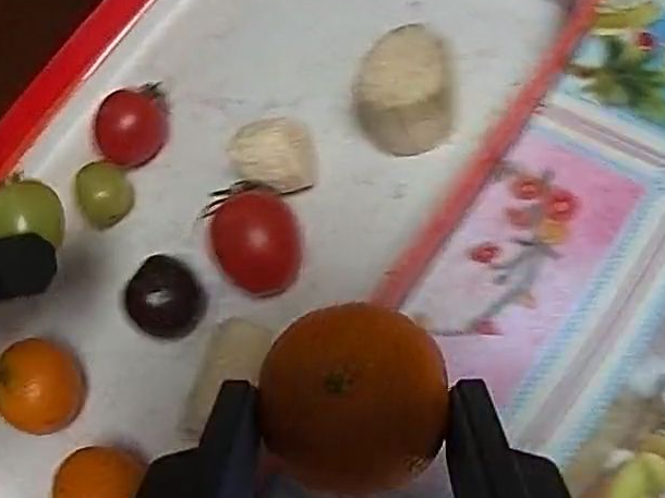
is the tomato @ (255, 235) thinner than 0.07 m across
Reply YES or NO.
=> YES
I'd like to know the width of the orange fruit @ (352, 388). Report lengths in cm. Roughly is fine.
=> Somewhere near 3 cm.
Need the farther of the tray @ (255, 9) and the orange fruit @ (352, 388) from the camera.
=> The tray, by depth.
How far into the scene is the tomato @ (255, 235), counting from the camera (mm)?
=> Its depth is about 207 mm.
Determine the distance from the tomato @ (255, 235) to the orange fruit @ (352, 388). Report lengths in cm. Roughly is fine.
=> I get 10 cm.
